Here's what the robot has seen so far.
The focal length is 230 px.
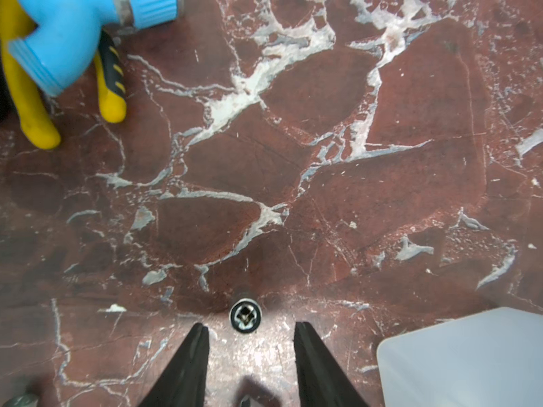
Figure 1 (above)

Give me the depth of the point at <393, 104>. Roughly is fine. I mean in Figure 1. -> Roughly 0.15 m.
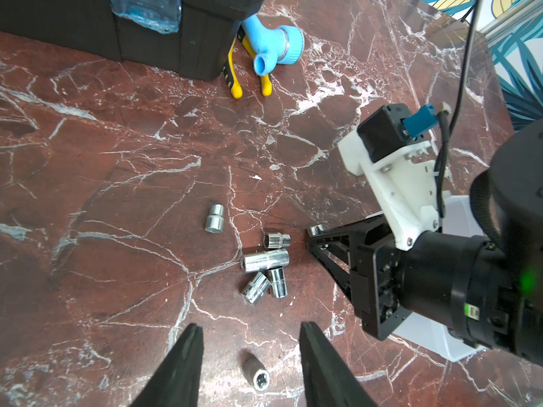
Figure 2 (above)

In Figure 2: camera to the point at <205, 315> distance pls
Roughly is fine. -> It's 0.20 m away.
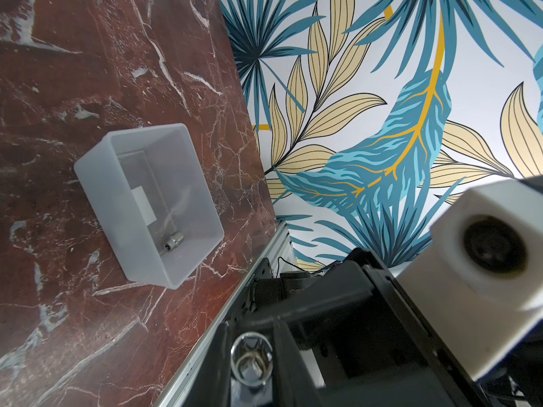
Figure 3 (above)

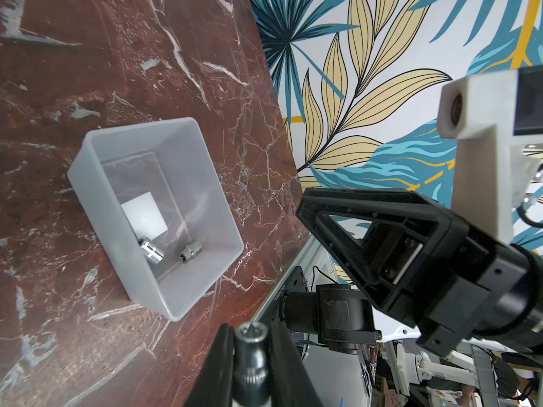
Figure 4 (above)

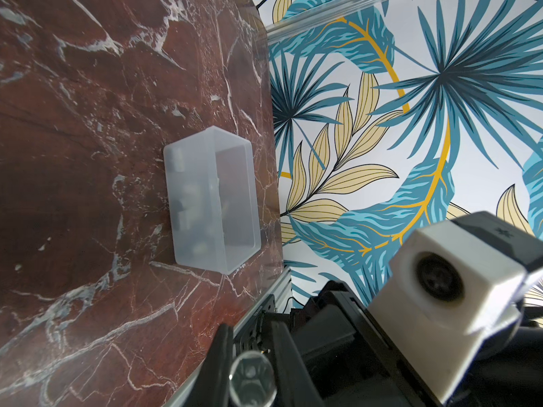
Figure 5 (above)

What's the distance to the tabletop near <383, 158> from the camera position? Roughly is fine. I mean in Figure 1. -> I'd estimate 0.15 m.
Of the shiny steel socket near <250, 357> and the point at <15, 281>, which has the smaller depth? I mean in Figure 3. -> The shiny steel socket near <250, 357>.
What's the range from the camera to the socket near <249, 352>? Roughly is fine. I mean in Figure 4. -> That's 0.08 m.
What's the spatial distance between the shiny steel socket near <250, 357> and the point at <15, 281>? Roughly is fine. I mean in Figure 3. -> Best guess: 0.21 m.
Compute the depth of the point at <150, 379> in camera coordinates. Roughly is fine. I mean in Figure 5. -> Depth: 0.21 m.
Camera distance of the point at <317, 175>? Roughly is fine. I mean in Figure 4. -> Depth: 0.66 m.
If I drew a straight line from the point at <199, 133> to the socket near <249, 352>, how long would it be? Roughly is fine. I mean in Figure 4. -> Best guess: 0.20 m.
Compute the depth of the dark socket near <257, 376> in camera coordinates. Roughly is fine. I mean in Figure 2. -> I'd say 0.19 m.
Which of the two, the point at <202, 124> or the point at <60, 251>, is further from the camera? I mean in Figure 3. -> The point at <202, 124> is deeper.
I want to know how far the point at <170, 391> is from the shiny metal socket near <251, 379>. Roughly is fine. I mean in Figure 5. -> Approximately 0.25 m.
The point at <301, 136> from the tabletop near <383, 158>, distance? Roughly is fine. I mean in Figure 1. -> 0.05 m
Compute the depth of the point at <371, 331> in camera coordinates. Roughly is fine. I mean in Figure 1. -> The depth is 0.15 m.
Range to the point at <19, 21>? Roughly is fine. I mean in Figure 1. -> Roughly 0.10 m.
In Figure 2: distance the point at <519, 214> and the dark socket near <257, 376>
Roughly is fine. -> It comes to 0.19 m.
